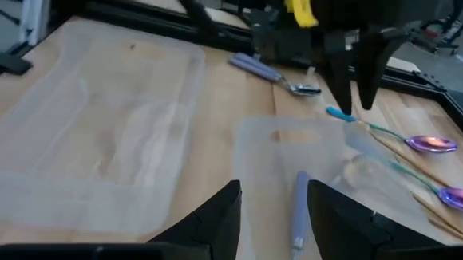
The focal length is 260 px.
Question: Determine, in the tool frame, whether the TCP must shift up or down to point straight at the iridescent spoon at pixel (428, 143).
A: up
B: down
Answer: B: down

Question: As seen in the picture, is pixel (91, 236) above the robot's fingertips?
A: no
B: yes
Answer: A: no

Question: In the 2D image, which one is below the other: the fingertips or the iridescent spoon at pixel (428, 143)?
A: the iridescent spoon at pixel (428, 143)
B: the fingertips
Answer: B: the fingertips

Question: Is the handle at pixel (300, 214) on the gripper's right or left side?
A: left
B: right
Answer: B: right

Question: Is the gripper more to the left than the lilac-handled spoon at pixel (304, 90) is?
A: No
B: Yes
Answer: B: Yes

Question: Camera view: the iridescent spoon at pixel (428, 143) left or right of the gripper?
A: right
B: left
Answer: A: right

